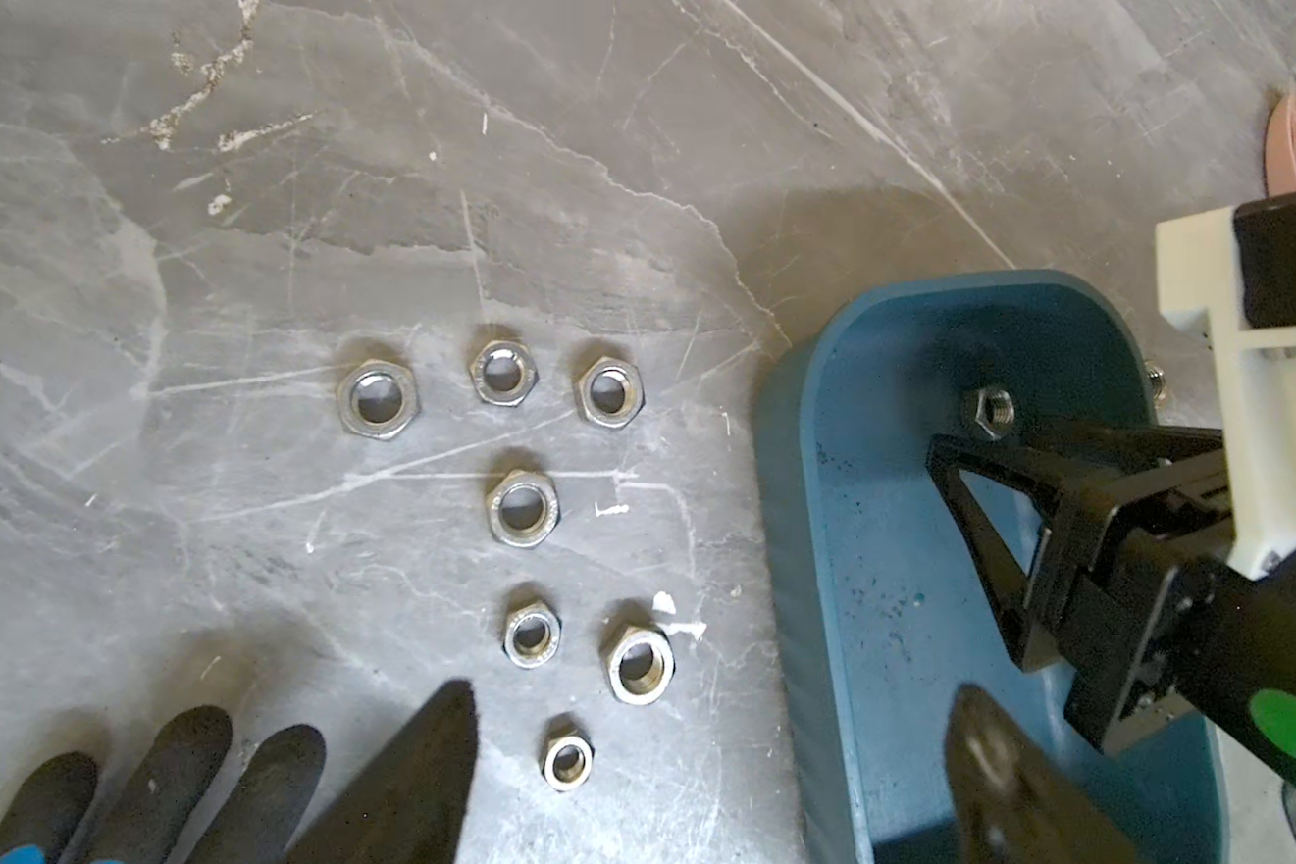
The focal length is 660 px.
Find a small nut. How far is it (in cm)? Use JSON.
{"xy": [522, 506], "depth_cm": 23.7}
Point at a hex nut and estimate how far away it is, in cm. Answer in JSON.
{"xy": [640, 662], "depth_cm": 24.4}
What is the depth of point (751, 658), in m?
0.26
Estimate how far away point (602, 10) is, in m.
0.28
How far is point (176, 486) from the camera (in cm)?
20.2
